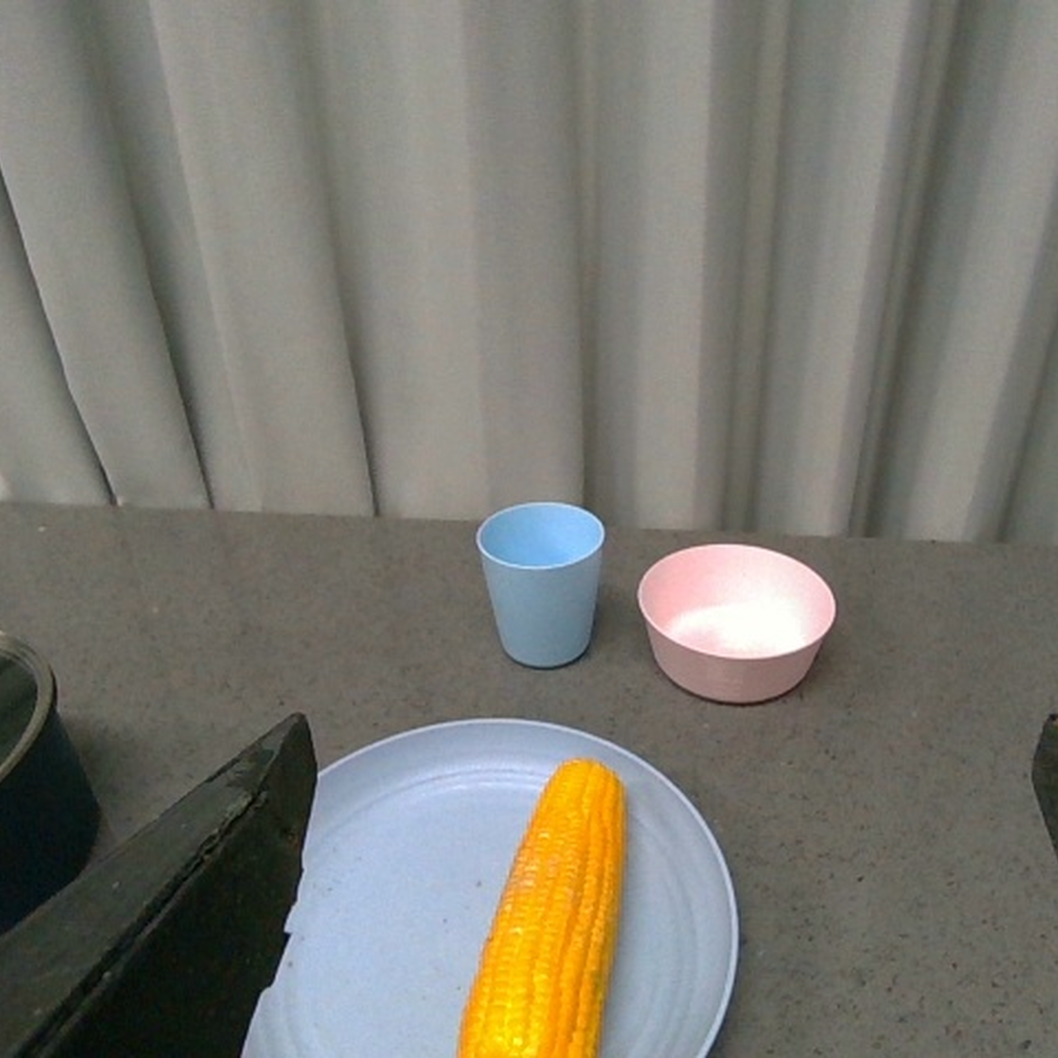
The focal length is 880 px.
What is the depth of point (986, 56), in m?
0.54
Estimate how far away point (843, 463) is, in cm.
67.1
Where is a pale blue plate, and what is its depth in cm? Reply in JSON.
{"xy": [375, 882], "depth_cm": 40.9}
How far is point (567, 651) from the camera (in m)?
0.55
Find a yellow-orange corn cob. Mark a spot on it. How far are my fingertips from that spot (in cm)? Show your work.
Where the fingertips would meet: pixel (654, 737), depth ≈ 10.0 cm
Yellow-orange corn cob: pixel (552, 904), depth ≈ 34.6 cm
Forward = object depth - fingertip depth = 34.6 - 10.0 = 24.6 cm
Right of the fingertips ≈ -2.1 cm
Down from the fingertips ≈ 12.2 cm
Distance = √(forward² + right² + down²) = √(24.6² + (-2.1)² + 12.2²) = 27.5 cm
